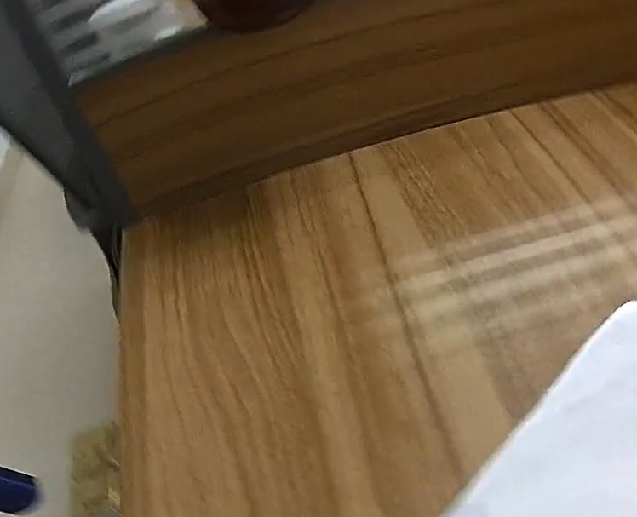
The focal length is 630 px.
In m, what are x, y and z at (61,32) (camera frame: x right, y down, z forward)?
(-0.177, -0.169, 0.410)

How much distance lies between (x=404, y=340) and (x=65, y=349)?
45.65 inches

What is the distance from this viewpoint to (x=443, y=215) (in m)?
0.427

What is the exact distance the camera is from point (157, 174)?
485 millimetres

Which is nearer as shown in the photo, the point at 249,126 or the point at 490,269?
the point at 490,269

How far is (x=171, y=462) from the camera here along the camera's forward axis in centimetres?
33.3

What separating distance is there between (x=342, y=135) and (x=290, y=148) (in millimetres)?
42

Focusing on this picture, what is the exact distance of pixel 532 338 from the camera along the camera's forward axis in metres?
0.339

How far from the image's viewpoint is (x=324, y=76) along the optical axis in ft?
1.514

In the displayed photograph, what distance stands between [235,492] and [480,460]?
0.417ft

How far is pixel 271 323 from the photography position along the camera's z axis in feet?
1.284

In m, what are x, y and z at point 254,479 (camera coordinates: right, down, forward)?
(-0.033, 0.114, 0.315)

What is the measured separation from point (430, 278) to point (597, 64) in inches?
10.41

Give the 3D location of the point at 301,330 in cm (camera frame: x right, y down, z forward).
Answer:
(-1.0, 4.3, 38.1)

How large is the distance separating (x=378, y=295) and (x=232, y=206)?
0.158m

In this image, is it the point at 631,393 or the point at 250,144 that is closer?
the point at 631,393

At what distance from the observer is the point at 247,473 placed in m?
0.318

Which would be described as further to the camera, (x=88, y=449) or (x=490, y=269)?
(x=88, y=449)

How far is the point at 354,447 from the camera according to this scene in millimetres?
315

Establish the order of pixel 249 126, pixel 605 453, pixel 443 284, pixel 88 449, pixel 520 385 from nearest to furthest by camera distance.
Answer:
pixel 605 453, pixel 520 385, pixel 443 284, pixel 249 126, pixel 88 449

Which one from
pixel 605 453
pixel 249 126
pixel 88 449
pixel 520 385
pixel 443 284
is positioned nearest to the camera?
pixel 605 453

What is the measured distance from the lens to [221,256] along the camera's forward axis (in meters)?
0.450

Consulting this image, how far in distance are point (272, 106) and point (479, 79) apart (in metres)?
0.163
